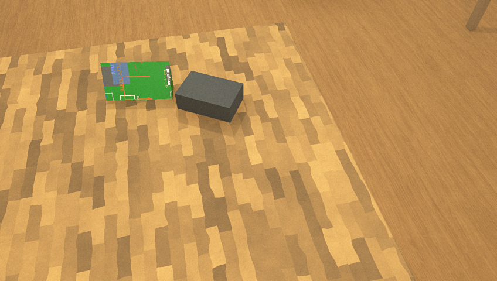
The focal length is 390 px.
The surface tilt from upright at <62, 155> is 90 deg.
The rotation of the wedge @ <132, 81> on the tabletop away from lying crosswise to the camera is 2 deg.
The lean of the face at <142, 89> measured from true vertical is 28 deg.
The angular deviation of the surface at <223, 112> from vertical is 0 deg.
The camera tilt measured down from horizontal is 50 deg.
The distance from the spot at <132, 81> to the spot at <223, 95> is 6 inches.
